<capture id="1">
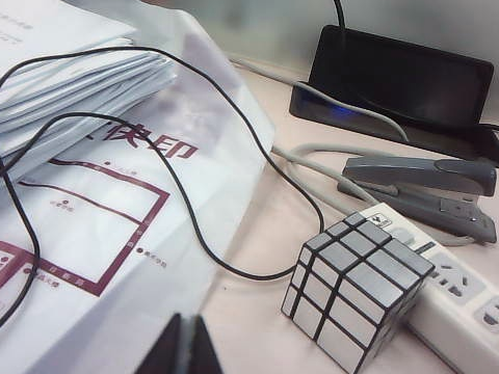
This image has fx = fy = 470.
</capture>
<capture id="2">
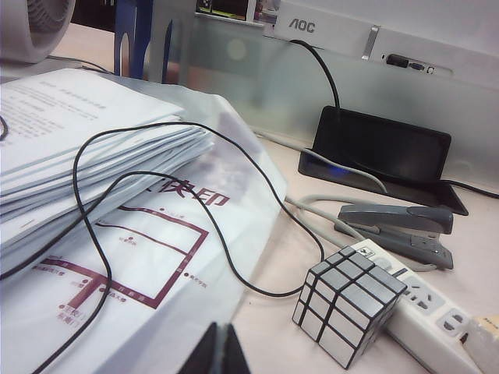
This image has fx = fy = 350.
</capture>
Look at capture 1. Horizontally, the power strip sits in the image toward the right.
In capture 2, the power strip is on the right.
